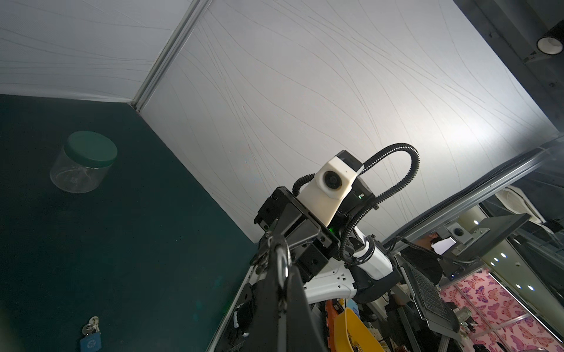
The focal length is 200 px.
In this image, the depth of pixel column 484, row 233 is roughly 0.56 metres.
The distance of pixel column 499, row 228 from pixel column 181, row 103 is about 1.06 metres.
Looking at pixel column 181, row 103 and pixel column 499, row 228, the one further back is pixel column 181, row 103.
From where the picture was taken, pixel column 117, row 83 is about 0.68 metres away.
